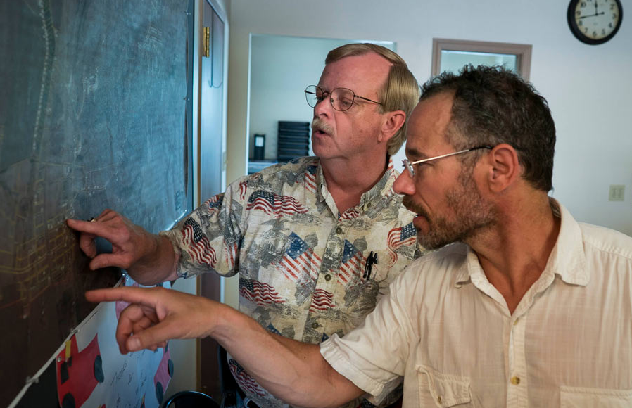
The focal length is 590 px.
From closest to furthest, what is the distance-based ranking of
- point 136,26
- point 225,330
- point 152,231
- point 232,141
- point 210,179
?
point 225,330 < point 136,26 < point 152,231 < point 210,179 < point 232,141

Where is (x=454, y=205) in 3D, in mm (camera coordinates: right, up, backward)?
(272, -3, -1143)

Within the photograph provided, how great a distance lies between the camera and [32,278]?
78cm

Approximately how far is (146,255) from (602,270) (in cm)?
89

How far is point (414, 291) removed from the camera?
121cm

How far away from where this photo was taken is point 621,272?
3.36ft

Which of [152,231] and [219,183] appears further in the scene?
[219,183]

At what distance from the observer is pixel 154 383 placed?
1683 millimetres

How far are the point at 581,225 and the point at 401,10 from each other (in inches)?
133

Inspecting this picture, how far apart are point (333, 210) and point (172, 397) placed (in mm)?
768

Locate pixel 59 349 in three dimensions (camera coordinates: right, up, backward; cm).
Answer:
(-38, -22, -91)

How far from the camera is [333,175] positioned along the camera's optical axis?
148 centimetres

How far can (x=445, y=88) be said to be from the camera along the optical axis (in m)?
1.17

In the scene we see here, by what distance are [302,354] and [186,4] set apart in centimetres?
127

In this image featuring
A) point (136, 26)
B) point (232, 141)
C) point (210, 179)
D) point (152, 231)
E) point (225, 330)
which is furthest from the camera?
point (232, 141)

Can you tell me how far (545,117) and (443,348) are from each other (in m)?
0.50

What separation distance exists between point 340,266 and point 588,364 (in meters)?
0.59

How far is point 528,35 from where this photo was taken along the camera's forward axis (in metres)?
4.31

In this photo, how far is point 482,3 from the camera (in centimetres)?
424

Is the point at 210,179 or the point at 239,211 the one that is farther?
the point at 210,179

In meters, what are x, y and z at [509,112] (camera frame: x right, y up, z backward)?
(0.37, 0.18, -1.12)

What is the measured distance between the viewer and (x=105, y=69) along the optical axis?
1.07m

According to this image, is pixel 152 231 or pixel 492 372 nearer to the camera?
pixel 492 372
